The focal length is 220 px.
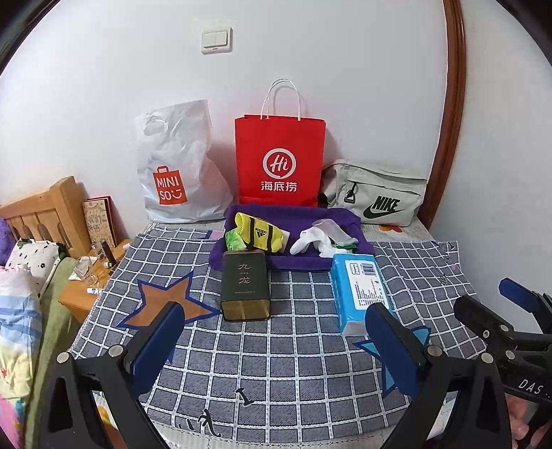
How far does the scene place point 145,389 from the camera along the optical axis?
0.182 ft

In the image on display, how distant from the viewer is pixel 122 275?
0.40 meters

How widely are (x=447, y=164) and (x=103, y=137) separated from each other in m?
1.27

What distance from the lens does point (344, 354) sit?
297 millimetres

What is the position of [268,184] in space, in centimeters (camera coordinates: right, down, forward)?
(-2.1, -10.9, 59.4)

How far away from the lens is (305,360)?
0.29 m

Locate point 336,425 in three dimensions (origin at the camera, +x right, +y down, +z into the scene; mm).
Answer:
(85, 272, 197)

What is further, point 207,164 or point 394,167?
point 394,167

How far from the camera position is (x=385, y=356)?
0.253 feet

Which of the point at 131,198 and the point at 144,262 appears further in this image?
the point at 131,198

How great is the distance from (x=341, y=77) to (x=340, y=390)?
75.2 centimetres

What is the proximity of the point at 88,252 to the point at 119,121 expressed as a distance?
0.57 meters

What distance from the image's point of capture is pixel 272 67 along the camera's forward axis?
1.694 ft

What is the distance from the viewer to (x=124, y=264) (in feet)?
1.40

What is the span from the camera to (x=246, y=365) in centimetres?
28.0

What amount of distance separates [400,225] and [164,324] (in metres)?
0.71

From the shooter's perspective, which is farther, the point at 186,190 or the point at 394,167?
the point at 394,167
